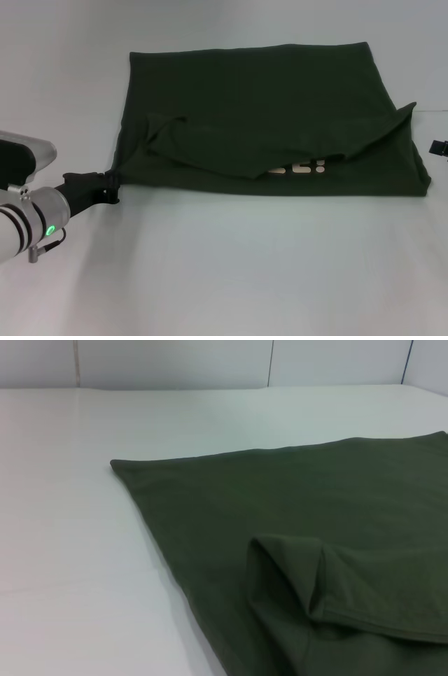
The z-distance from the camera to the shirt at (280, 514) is 0.419 metres.
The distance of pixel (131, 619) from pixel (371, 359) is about 0.938 metres.
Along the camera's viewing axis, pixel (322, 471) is 0.523 metres out.
